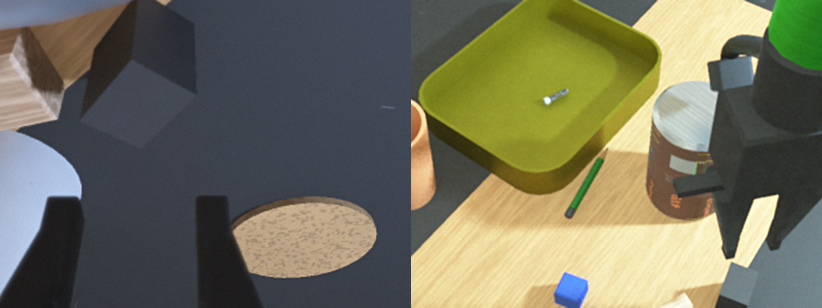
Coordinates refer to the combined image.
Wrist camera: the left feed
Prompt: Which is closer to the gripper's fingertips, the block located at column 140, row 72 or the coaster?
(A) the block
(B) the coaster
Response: (A)

